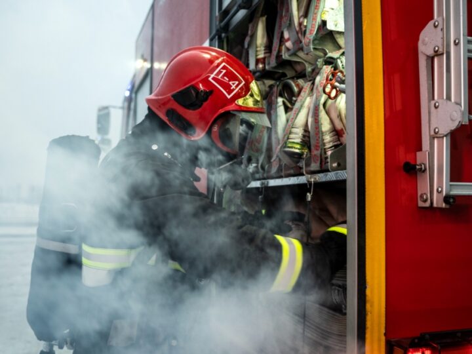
Seen from the camera, of the storage shelf located at (299, 179) and the metal bracket located at (423, 179) the further one is the storage shelf.
From the lens, the spot at (187, 109) is about 1.57 m away.
Out of the firefighter located at (178, 209) and the red firefighter helmet located at (205, 91), the one further from the camera is the red firefighter helmet.
The spot at (412, 170) is at a depth of 1.15 m.
The distance between the lens and the spot at (462, 86) is 1.12 m.
